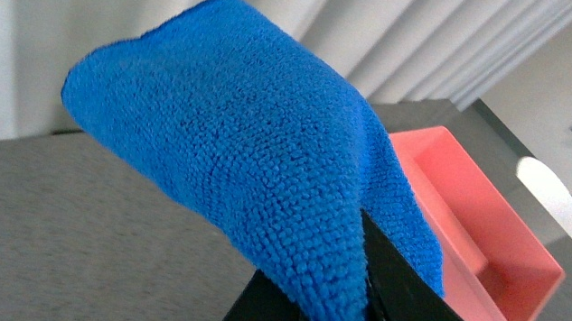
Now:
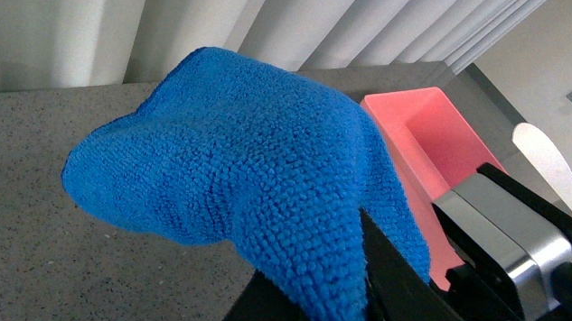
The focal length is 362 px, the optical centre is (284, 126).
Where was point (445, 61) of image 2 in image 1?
[450, 99]
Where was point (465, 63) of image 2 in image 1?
[470, 100]
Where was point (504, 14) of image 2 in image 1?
[505, 58]
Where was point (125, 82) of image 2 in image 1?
hidden
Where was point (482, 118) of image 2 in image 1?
[486, 154]
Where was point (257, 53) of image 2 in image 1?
hidden
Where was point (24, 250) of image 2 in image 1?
[93, 276]
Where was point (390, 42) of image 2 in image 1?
[400, 85]
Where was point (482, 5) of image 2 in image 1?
[483, 51]
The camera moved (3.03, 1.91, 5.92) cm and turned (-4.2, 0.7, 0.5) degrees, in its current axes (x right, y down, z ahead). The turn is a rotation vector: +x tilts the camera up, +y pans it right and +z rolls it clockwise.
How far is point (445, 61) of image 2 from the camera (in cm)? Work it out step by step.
Match in image 1: (450, 99)
Lens distortion: small
Without the rotation = (450, 99) rotated by (4.2, -0.7, -0.5) degrees = (446, 71)
Disparity in y = 71 - 61 = 10 px
Pixels from centre = 71 - 126 = -55 px
Depth = (focal length * move down - pixels from centre * move ahead) / disparity = (362 * 1.91 - (-55) * 5.92) / 10 = (691.42 - (-325.6)) / 10 = 1017.02 / 10 = 101.7 cm
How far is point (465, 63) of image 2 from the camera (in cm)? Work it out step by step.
Match in image 1: (470, 100)
Lens distortion: small
Without the rotation = (470, 100) rotated by (4.2, -0.7, -0.5) degrees = (466, 72)
Disparity in y = 72 - 63 = 9 px, too small to triangulate
Estimated depth ≈ 99.0 cm
